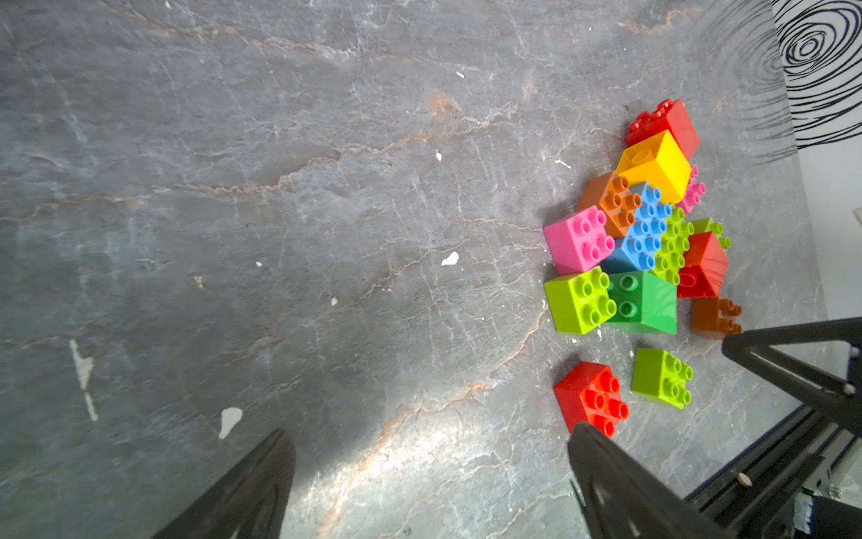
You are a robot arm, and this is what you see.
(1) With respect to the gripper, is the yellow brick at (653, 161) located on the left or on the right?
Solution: right
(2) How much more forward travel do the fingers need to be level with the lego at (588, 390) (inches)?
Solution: Estimated 2.6 inches.
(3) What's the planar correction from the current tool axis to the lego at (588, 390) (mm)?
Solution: It's 93 millimeters to the right and 50 millimeters down in the gripper's frame.
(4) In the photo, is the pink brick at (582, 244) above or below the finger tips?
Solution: In the photo, the pink brick at (582, 244) is above the finger tips.
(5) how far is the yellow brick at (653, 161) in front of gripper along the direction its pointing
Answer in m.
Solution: The yellow brick at (653, 161) is 0.162 meters ahead.
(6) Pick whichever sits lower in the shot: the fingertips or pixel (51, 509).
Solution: Pixel (51, 509) is lower in the shot.
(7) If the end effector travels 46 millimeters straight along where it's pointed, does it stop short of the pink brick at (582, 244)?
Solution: Yep
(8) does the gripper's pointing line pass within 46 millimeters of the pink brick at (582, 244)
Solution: Nope
